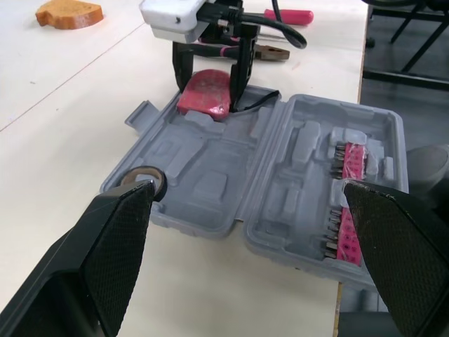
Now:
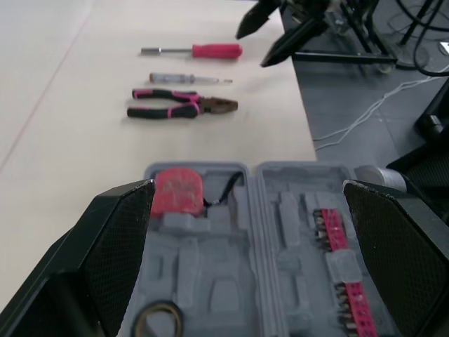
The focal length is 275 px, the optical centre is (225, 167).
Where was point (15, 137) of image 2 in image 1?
[102, 51]
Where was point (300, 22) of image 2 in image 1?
out of view
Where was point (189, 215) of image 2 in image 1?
[209, 117]
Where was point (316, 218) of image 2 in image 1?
[337, 151]
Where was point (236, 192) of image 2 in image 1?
[261, 110]
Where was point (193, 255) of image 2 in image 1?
[199, 147]
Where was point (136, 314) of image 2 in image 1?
[129, 169]
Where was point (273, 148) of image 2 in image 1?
[317, 93]
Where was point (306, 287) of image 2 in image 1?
[299, 202]
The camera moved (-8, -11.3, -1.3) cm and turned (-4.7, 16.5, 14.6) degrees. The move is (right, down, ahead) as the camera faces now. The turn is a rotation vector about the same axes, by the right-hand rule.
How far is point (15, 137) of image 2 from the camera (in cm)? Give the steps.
In image 1: (102, 51)
Lens distortion: too large to triangulate
Depth ~ 36.4 cm
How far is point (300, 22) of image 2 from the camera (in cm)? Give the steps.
In image 1: out of view, so can't triangulate
Depth ~ 30.9 cm
